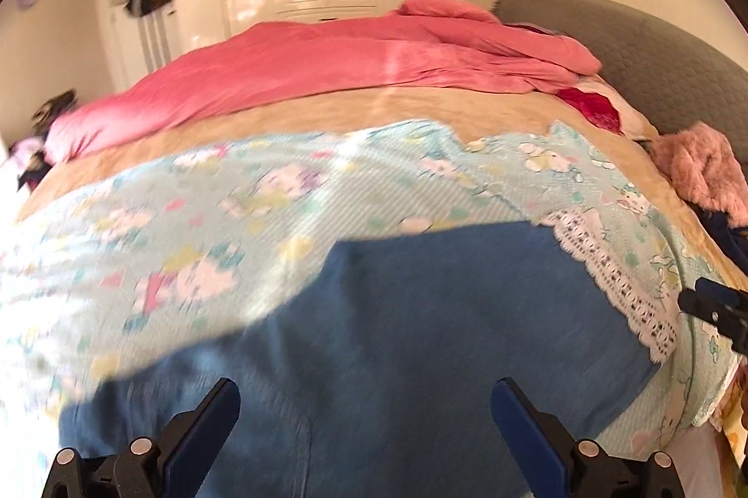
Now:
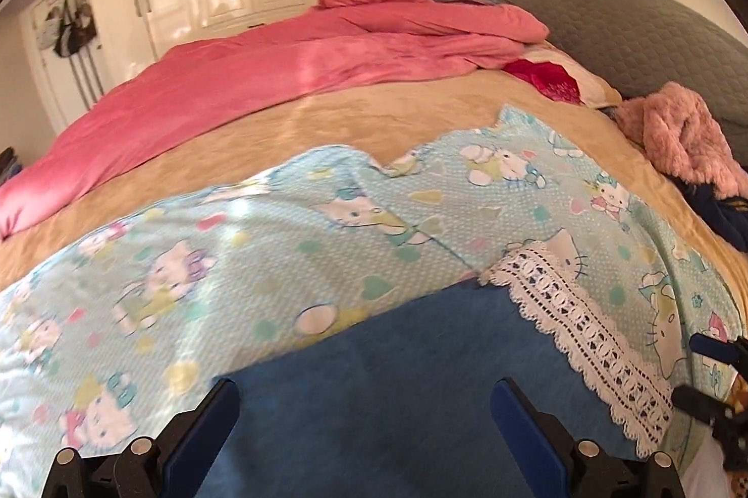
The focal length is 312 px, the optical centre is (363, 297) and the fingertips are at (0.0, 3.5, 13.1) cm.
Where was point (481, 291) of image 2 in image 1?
[533, 227]
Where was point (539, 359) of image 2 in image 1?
[573, 274]
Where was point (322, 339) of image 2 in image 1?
[422, 234]
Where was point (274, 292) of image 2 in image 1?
[381, 203]
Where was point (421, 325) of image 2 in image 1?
[492, 237]
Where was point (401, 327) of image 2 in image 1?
[478, 236]
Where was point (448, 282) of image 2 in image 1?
[510, 219]
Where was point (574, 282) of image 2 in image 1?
[600, 238]
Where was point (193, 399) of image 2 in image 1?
[307, 262]
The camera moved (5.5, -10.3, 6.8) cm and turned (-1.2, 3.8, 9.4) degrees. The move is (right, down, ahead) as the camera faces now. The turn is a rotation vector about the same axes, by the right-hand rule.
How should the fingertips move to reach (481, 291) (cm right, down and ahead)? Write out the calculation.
In image 1: (533, 227)
Lens distortion: too large to triangulate
Depth ≈ 23.0 cm
Right of the camera ≈ 9.2 cm
Down from the camera ≈ -0.5 cm
From the fingertips = (right, down, depth) - fingertips = (9.2, -0.5, 23.0) - (0.0, 3.5, 13.1) = (9.2, -4.0, 9.9) cm
Between the fingers? no
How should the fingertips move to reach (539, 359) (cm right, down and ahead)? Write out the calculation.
In image 1: (573, 274)
Lens distortion: too large to triangulate
Depth ≈ 19.4 cm
Right of the camera ≈ 12.6 cm
Down from the camera ≈ 4.4 cm
From the fingertips = (right, down, depth) - fingertips = (12.6, 4.4, 19.4) - (0.0, 3.5, 13.1) = (12.6, 0.9, 6.3) cm
Between the fingers? no
